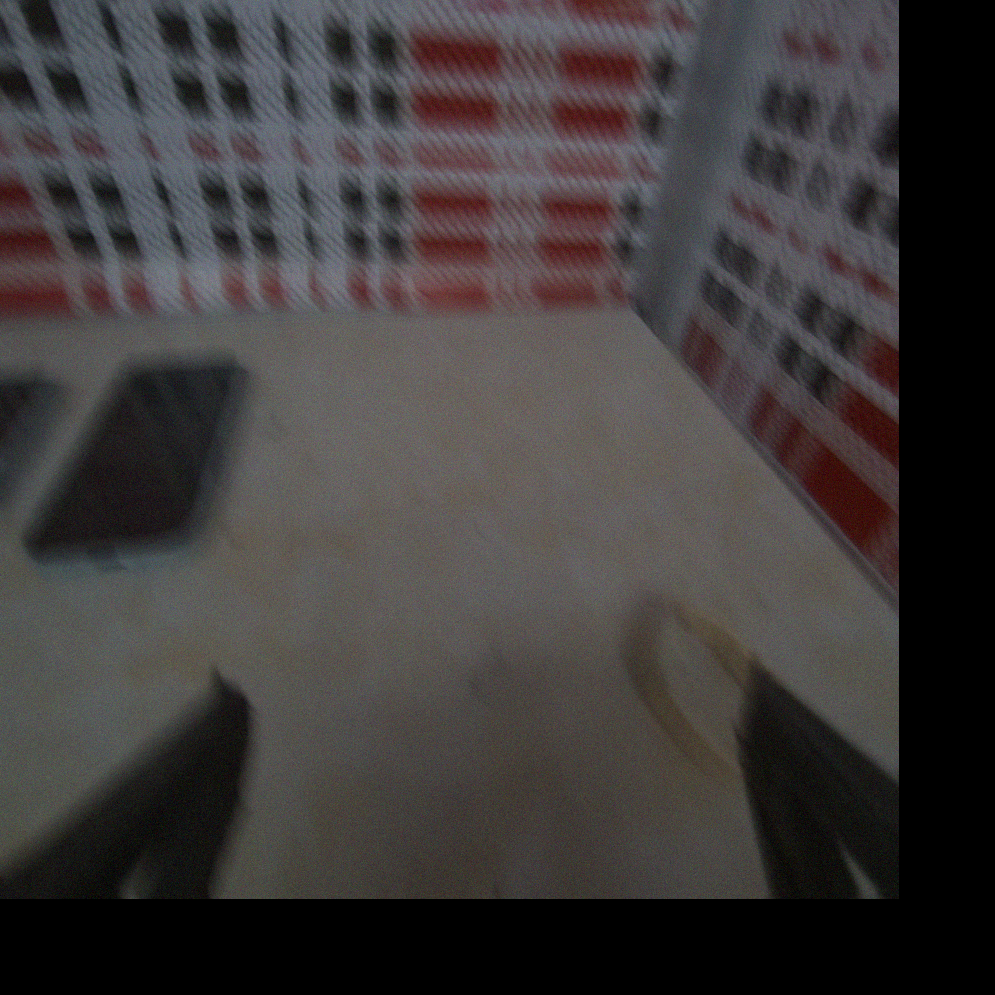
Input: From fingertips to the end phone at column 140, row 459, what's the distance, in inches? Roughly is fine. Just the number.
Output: 10
